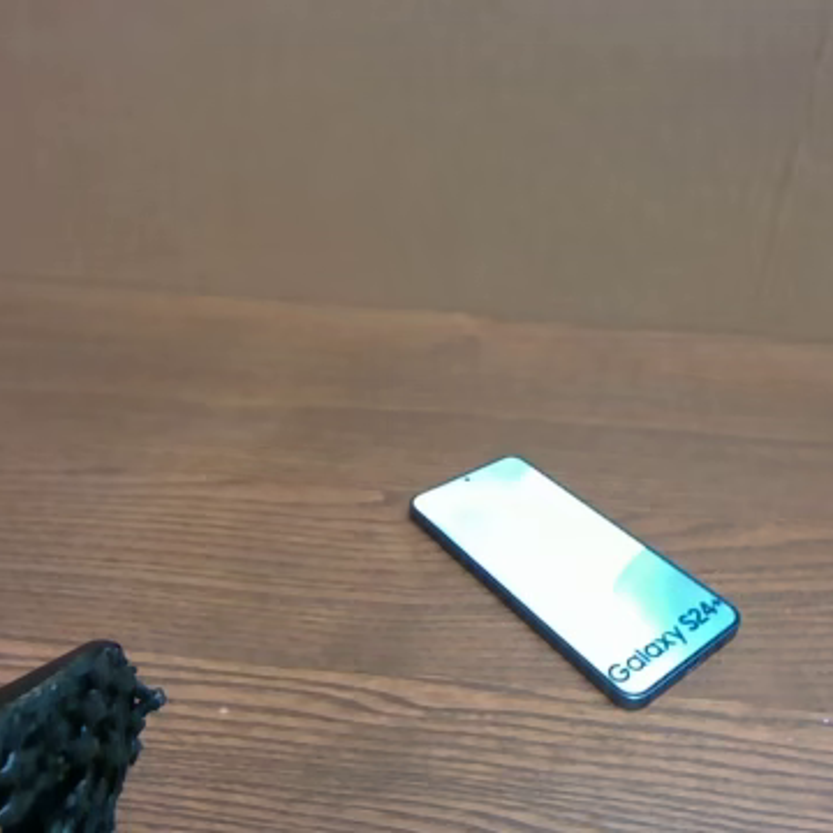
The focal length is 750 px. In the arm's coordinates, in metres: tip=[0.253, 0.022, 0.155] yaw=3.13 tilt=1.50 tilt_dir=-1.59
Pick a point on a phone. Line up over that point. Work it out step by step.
Phone: at (612, 602)
Where the gripper would land: below the image
Offset right in the image ≈ 0.060 m
Offset up in the image ≈ 0.182 m
Image right, in the arm's axes = (cos(yaw), sin(yaw)) = (cos(3.13), sin(3.13)) = (-1.000, 0.012)
Image up, in the arm's axes = (-sin(yaw), cos(yaw)) = (-0.012, -1.000)
Move = offset right * image right + offset up * image up = 0.060 * (-1.000, 0.012) + 0.182 * (-0.012, -1.000) = (-0.062, -0.181) m
New position = tip + move = (0.253, 0.022) + (-0.062, -0.181) = (0.191, -0.159) m
Length of the move = sqrt((-0.062)^2 + (-0.181)^2) = 0.191 m
Already lined up (within 0.02 m)? 0.191 >= 0.02, so no
